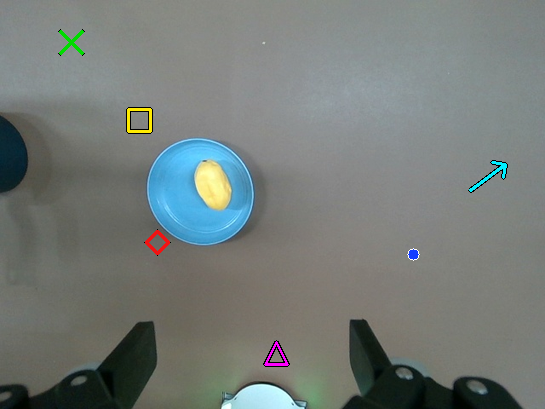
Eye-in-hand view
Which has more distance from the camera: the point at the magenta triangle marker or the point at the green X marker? The point at the magenta triangle marker is further away.
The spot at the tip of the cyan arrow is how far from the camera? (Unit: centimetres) 57.0 cm from the camera.
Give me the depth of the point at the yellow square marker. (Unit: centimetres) It's about 60.1 cm away.
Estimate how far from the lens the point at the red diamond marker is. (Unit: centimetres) Roughly 65.1 cm from the viewpoint.
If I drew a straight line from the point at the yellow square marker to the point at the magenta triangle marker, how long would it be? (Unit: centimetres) About 53.5 cm, straight-line.
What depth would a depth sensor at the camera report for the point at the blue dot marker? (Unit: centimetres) It's 61.8 cm away.
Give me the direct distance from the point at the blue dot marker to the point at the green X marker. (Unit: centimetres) About 72.9 cm.
